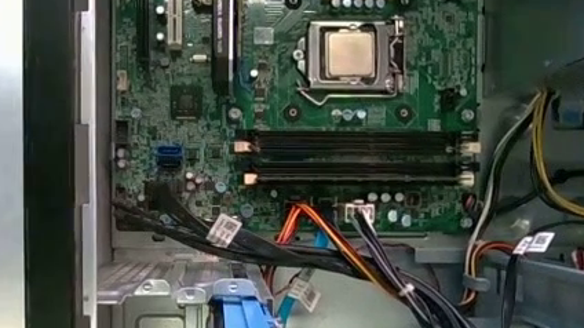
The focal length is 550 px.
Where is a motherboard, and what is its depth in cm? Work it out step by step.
Pixel: (298, 14)
Edges: (115, 55), (478, 55)
Span in pixels = 478 - 115 = 363 px
True span ~ 24.4 cm
Depth = focal length * true span / span in pixels = 550 * 24.4 / 363 = 37.0 cm
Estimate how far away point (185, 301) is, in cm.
22.6
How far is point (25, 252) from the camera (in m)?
0.21
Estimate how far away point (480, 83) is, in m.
0.37
